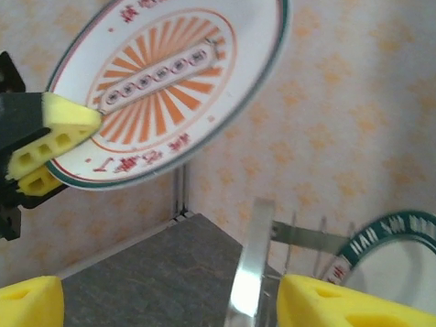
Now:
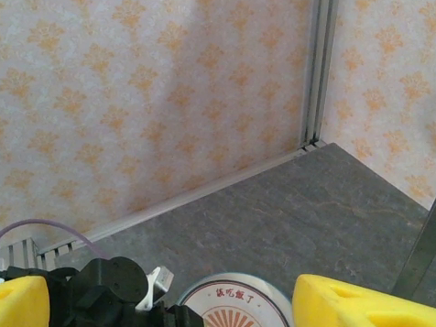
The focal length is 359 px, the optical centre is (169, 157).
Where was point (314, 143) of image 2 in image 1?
[184, 214]
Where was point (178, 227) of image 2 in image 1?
hidden
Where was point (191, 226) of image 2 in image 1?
[67, 302]
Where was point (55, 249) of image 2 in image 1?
out of view
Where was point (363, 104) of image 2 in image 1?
[217, 180]
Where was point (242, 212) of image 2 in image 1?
[117, 283]
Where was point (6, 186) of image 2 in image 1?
out of view
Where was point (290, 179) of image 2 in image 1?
[162, 248]
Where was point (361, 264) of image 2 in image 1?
[221, 321]
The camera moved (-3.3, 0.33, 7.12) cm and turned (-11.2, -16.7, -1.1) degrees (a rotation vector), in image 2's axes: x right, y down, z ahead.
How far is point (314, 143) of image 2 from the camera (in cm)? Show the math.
Same point in image 1: (184, 214)
Lens distortion: small
Corrected for the turn = (184, 214) rotated by (11.2, 16.7, 1.1) degrees = (292, 145)
Parallax in x = 292 − 314 = -22 px
Pixels from centre = 292 − 169 = 123 px
Depth = (focal length × move right − pixels from centre × move ahead) ÷ parallax = (359 × (-3.3) − 123 × 7.12) ÷ (-22) = (-1184.7 − 875.76) ÷ (-22) = -2060.46 ÷ (-22) = 93.7 cm
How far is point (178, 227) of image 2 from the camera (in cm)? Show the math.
Same point in image 1: hidden, so can't triangulate
Estimated depth ≈ 74.3 cm
